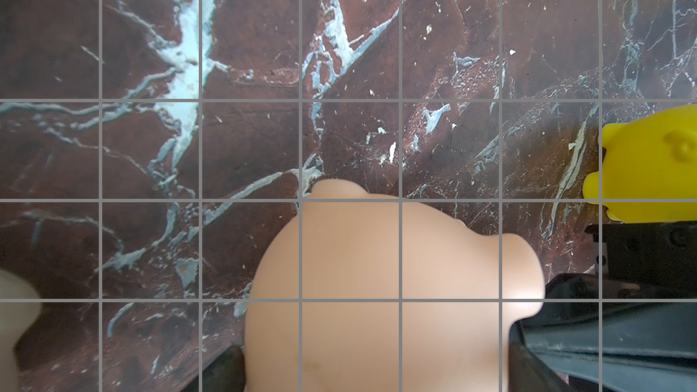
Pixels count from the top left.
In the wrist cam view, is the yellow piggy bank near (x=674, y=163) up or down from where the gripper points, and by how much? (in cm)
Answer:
Up 2.5 cm.
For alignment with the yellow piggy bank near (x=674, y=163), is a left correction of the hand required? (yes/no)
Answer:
No.
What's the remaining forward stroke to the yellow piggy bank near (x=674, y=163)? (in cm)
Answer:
11.9 cm.
